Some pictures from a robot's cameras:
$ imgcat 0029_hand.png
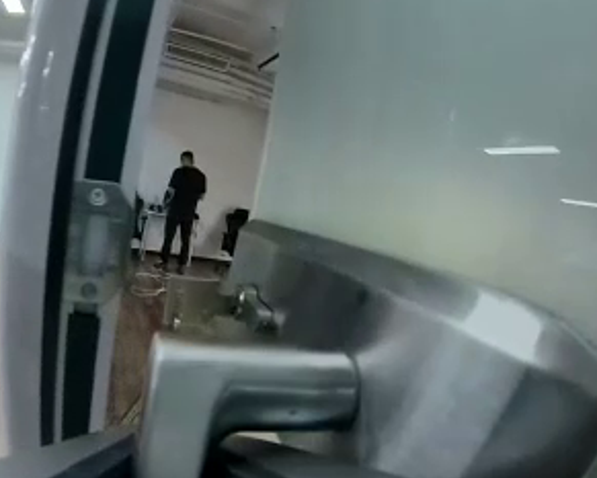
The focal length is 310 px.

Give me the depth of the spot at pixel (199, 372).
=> Looks like 2.8 in.
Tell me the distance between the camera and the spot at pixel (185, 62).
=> Roughly 150.6 in from the viewpoint.
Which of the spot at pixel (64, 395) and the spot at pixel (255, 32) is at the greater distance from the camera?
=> the spot at pixel (255, 32)
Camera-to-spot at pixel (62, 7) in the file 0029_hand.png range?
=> Somewhere near 4.9 in.
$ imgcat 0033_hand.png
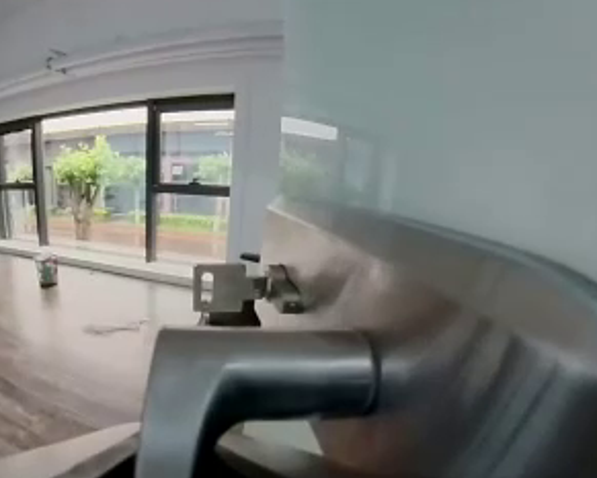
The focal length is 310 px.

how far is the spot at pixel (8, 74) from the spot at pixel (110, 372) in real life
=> I get 134.9 in.
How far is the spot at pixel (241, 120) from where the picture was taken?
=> 97.7 in from the camera.
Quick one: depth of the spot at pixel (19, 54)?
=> About 85.3 in from the camera.
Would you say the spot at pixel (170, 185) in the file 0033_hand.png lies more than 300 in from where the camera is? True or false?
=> false
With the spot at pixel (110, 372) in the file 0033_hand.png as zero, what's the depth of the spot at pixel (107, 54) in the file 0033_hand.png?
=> by 25.3 in
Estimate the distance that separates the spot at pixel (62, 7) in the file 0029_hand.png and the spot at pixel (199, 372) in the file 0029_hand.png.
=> approx 8.2 in
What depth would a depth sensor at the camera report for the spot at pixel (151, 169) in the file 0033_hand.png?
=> That's 110.2 in.
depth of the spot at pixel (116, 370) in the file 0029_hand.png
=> 56.4 in or so.
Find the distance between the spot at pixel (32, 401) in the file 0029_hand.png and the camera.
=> The spot at pixel (32, 401) in the file 0029_hand.png sits about 5.5 in away.
